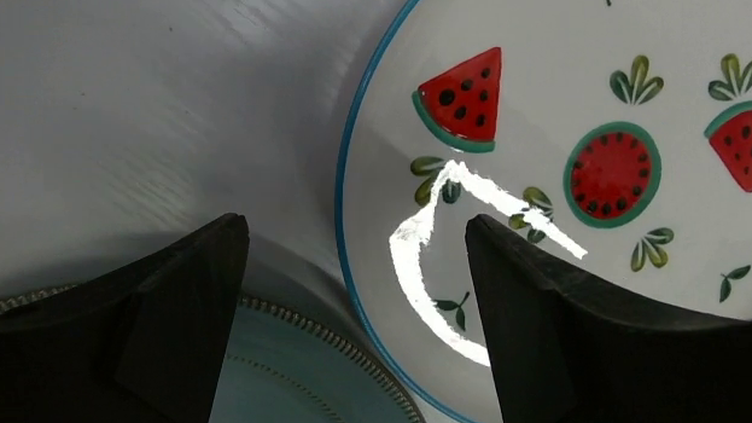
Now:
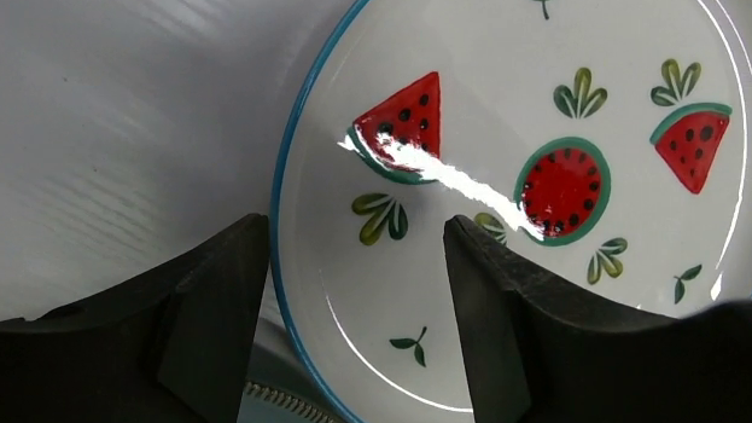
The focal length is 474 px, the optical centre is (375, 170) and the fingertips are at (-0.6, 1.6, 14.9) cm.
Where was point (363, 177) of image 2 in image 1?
[423, 139]
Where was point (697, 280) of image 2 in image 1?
[744, 281]
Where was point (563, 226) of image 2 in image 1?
[610, 209]
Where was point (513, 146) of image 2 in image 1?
[567, 126]
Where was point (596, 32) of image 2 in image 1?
[657, 21]
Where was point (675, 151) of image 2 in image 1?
[729, 147]
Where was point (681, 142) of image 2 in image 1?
[736, 138]
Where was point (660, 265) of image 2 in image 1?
[707, 260]
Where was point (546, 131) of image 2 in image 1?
[600, 114]
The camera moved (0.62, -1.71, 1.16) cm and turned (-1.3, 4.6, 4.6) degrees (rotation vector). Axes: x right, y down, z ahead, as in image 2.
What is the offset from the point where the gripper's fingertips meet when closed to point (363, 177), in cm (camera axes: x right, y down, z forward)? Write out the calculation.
Match in image 1: (423, 139)
Lens distortion: small
Without the rotation = (423, 139) rotated by (1.3, -4.6, -4.6) degrees = (382, 126)
Shift in y = 126 − 177 = -51 px
Pixels from centre = 126 − 170 = -44 px
Depth = (focal length × move down − pixels from centre × move ahead) / shift = (474 × (-1.71) − (-44) × 1.16) / (-51) = (-810.54 − (-51.04)) / (-51) = -759.5 / (-51) = 14.9 cm
Right of the camera = (x − centre x) × depth / focal length = (363 − 375) × 14.9 / 474 = -0.4 cm
Down from the camera = (y − centre y) × depth / focal length = (177 − 170) × 14.9 / 474 = 0.2 cm
Offset = (right, down, depth) − fingertips = (-0.4, 0.2, 14.9) − (-0.6, 1.6, 14.9) = (0.2, -1.4, 0.0) cm
Would closing now pinch that exact spot? maybe
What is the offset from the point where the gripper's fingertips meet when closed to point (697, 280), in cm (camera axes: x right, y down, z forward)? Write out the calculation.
Match in image 1: (744, 281)
Lens distortion: small
Without the rotation = (744, 281) rotated by (1.3, -4.6, -4.6) degrees = (692, 237)
Shift in y = 237 − 280 = -43 px
Pixels from centre = 237 − 170 = 67 px
Depth = (focal length × move down − pixels from centre × move ahead) / shift = (474 × (-1.71) − 67 × 1.16) / (-43) = (-810.54 − 77.72) / (-43) = -888.26 / (-43) = 20.7 cm
Right of the camera ≈ 14.3 cm
Down from the camera ≈ 4.9 cm
Offset = (right, down, depth) − fingertips = (14.3, 4.9, 20.7) − (-0.6, 1.6, 14.9) = (14.9, 3.3, 5.8) cm
Would closing now pinch that exact spot? no
